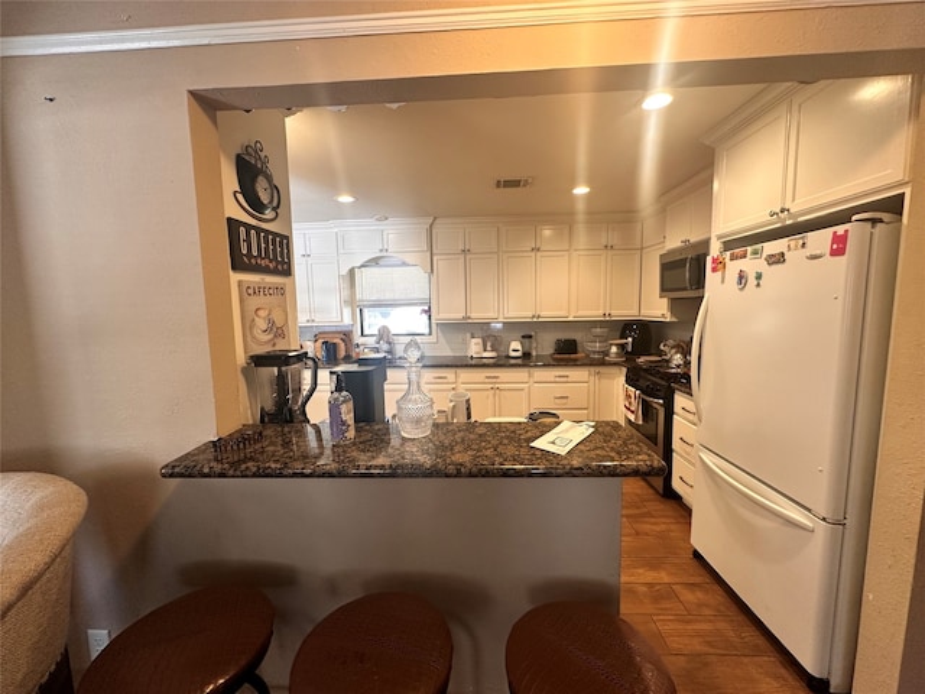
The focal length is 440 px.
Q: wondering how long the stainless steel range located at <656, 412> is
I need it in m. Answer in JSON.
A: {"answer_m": 0.836}
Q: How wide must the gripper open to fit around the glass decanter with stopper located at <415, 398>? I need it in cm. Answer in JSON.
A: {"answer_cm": 10.1}
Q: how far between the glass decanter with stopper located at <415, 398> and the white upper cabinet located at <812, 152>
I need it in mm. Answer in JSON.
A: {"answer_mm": 1646}
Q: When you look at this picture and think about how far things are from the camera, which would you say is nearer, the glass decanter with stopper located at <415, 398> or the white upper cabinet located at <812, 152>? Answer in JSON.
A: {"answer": "glass decanter with stopper"}
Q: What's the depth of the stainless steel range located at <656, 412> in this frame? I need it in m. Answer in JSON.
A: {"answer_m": 2.722}
